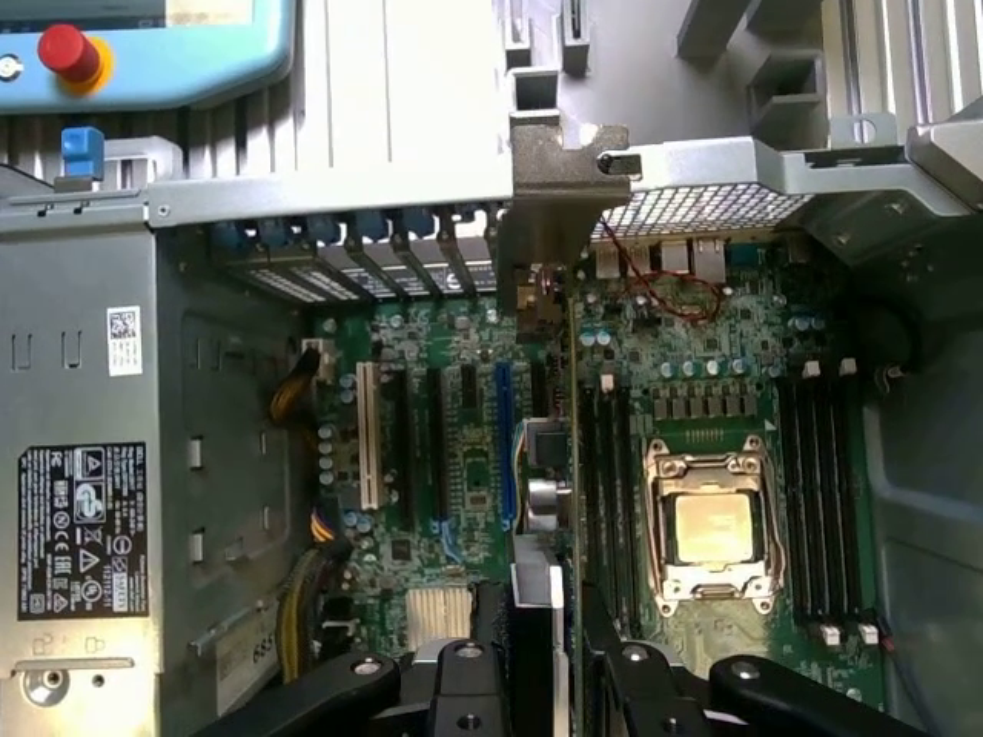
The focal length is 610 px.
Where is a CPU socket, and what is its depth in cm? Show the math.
Pixel: (714, 545)
Edge pixels: (712, 454), (717, 597)
Apparent size = sqrt((717 - 712)^2 + (597 - 454)^2) = 143 px
Real size ≈ 8.1 cm
Distance = focal length * real size / apparent size = 610 * 8.1 / 143 = 34.6 cm
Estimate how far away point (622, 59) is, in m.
0.384
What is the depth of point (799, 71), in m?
0.345
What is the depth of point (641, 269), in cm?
34.7
